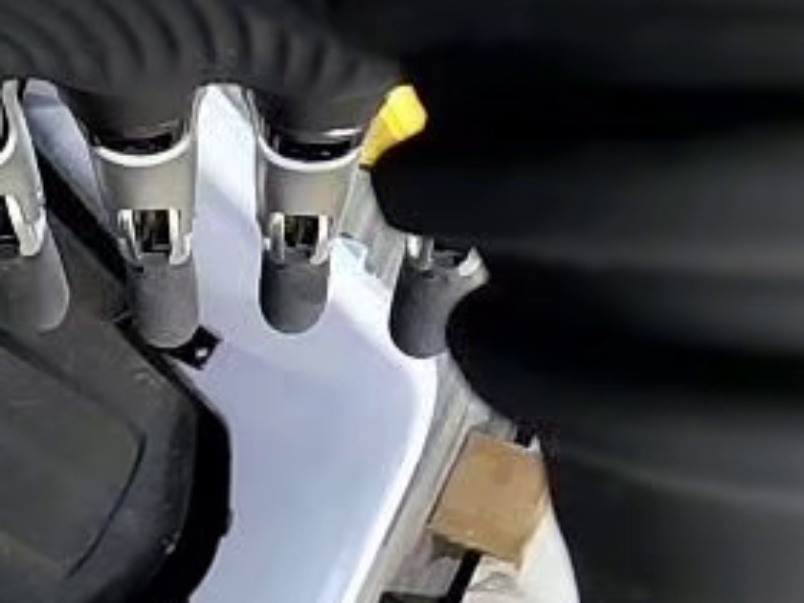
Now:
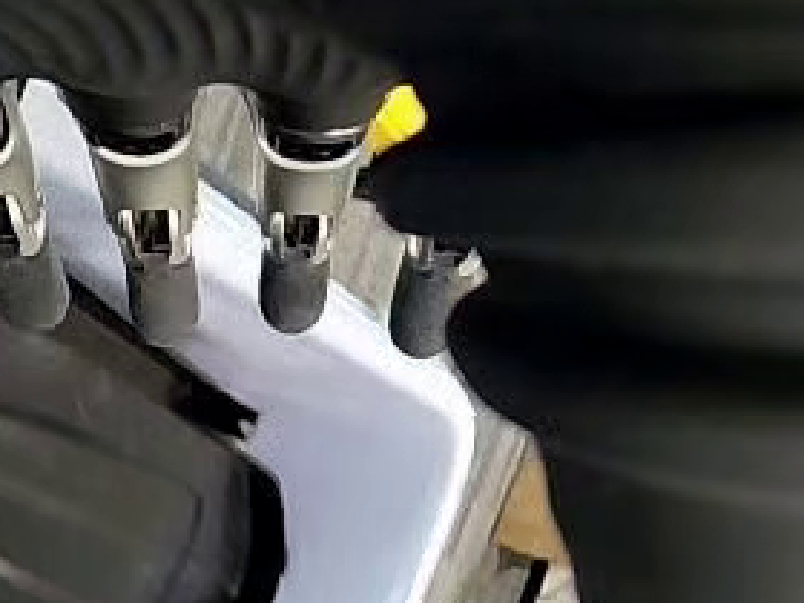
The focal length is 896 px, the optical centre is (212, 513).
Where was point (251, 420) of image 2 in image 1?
[208, 351]
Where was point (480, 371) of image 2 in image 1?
on the gripper
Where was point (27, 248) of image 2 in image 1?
on the gripper
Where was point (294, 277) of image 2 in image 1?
on the gripper
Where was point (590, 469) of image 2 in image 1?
on the gripper
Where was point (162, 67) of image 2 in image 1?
on the gripper
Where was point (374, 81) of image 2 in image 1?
on the gripper
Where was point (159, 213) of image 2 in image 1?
on the gripper
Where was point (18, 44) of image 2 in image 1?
on the gripper
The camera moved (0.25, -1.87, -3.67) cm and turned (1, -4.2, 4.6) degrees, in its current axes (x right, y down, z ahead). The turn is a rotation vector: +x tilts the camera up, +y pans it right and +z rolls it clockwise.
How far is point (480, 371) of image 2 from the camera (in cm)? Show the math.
In image 1: it moves with the camera, so can't triangulate
Depth ≈ 6.8 cm
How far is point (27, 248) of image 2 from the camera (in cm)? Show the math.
In image 1: it moves with the camera, so can't triangulate
Depth ≈ 14.9 cm
